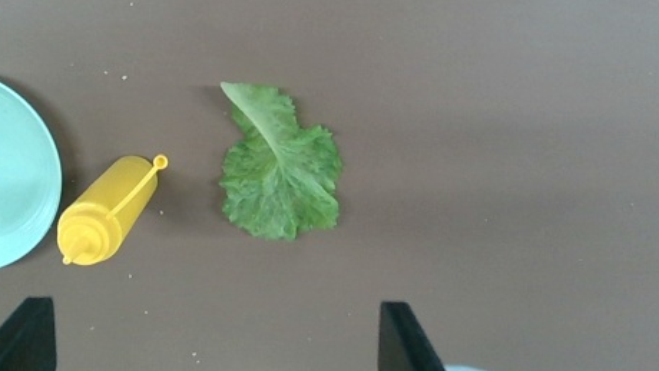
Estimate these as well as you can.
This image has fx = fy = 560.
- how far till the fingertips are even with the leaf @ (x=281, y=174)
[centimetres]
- 35.6 cm
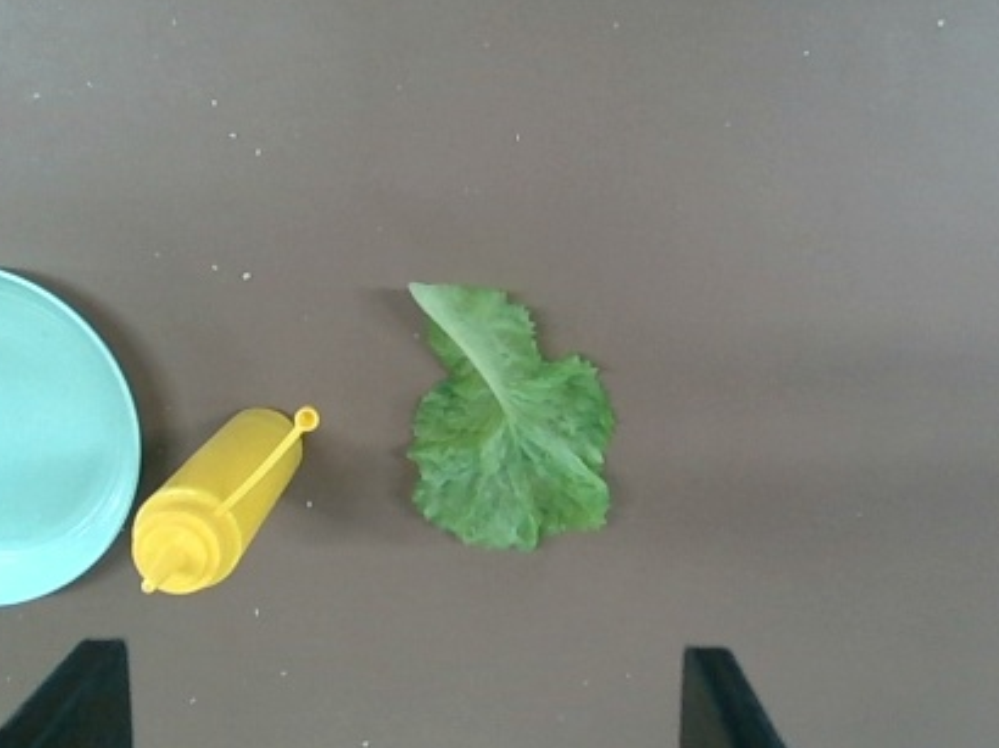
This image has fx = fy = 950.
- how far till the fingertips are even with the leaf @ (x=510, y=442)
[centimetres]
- 35.8 cm
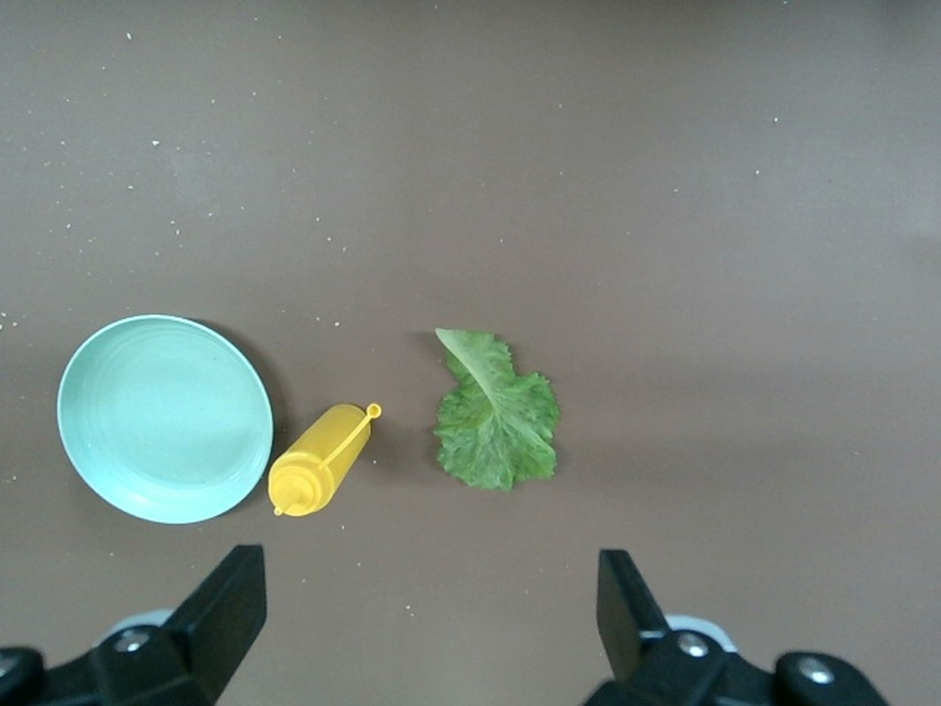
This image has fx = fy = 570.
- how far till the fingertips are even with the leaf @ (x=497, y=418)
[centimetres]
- 35.6 cm
